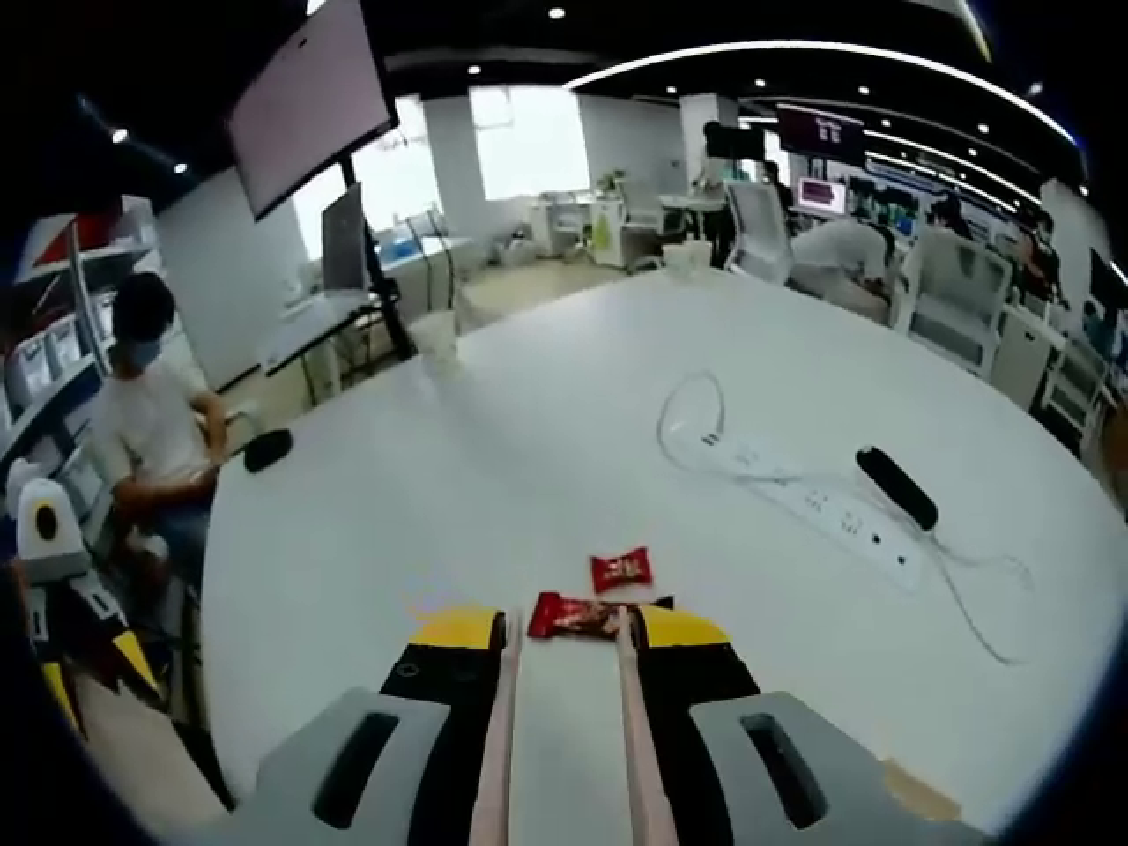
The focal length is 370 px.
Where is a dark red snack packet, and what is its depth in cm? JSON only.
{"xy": [621, 571], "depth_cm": 25.4}
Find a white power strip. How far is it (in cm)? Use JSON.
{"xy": [852, 520], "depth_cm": 25.7}
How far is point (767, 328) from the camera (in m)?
0.563
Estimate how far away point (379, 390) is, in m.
0.545
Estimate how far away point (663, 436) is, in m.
0.379
